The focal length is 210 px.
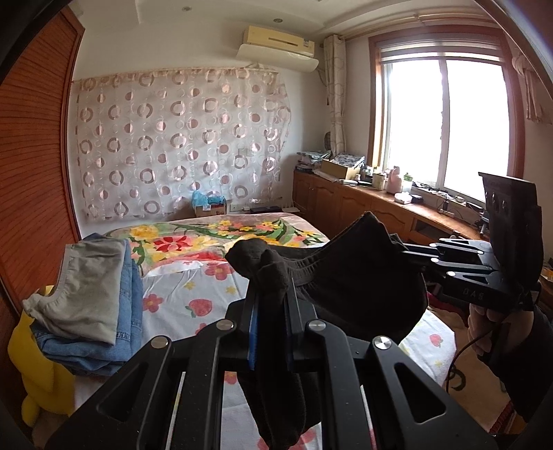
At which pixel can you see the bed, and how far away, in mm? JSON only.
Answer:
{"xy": [207, 294], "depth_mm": 379}

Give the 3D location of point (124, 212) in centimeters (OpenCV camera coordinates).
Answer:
(-136.0, -20.3, 165.3)

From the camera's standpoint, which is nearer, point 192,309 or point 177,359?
point 177,359

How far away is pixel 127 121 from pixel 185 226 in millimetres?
1162

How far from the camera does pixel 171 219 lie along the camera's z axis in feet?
6.153

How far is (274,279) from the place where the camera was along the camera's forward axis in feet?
0.348

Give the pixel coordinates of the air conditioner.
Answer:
(277,47)

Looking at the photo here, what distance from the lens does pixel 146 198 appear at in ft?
5.588

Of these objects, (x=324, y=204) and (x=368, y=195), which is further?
(x=324, y=204)

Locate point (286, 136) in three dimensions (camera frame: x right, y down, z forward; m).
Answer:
(0.153, -0.983, 2.007)

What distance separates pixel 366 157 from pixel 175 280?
1.926 meters

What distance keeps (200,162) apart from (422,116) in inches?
78.08

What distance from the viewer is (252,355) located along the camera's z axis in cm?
6.7

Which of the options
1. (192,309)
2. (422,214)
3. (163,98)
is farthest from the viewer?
(163,98)

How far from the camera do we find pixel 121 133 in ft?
4.501

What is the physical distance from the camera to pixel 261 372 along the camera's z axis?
0.089 meters

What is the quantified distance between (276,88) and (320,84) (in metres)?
0.548

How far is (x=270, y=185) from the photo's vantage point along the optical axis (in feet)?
7.055

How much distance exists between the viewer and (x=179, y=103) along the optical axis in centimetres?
148.7

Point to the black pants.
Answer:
(359,287)
